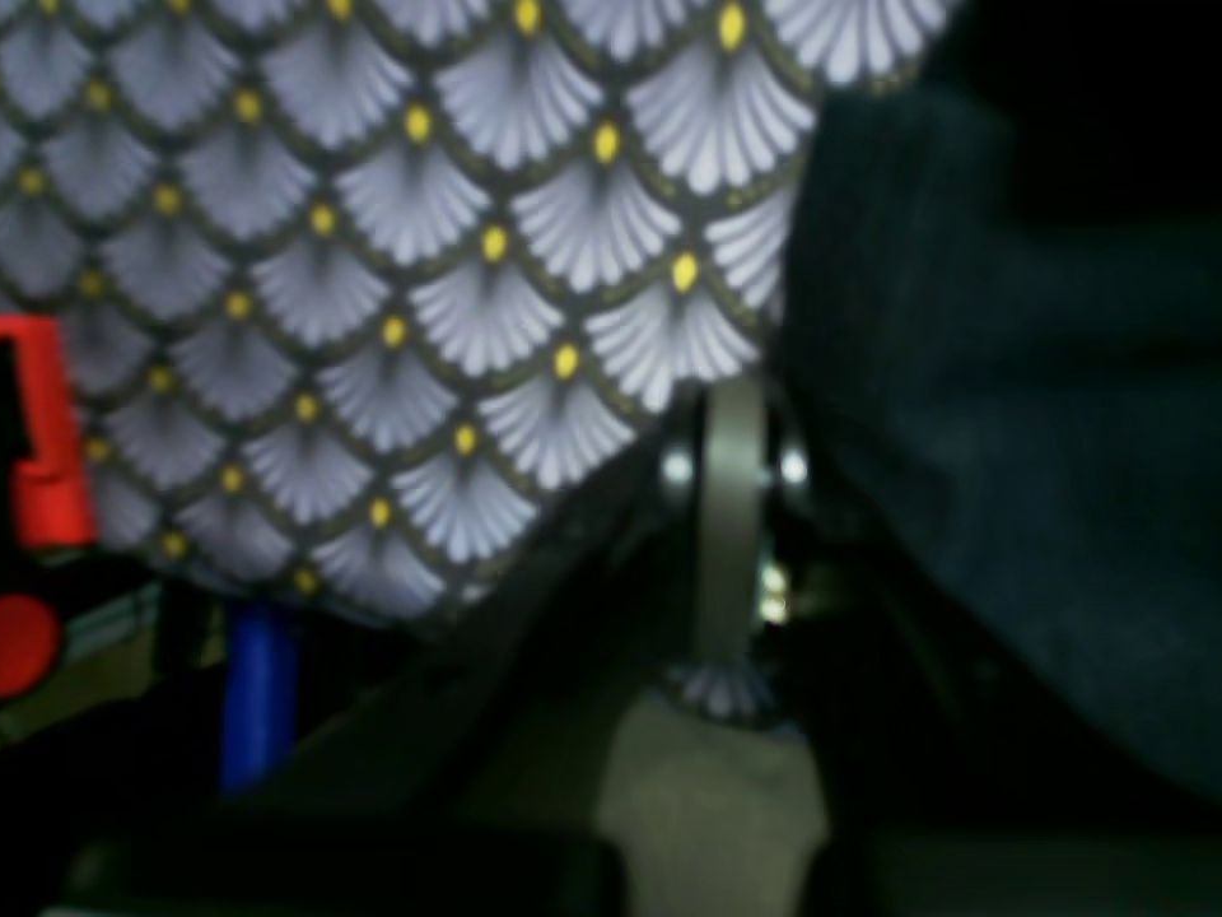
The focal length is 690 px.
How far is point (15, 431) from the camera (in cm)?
15.8
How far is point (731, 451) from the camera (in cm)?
9.9
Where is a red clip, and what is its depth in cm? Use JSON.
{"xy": [54, 513], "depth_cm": 16.4}
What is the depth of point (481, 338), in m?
0.14
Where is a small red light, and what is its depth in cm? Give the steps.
Position in the image: (14, 628)
Opposite edges: (12, 595), (12, 697)
Span in pixels = 697 - 595 = 102 px
Actual span ~ 2.4 cm
Distance from the camera = focal length * actual span / span in pixels = 690 * 2.4 / 102 = 16.2 cm
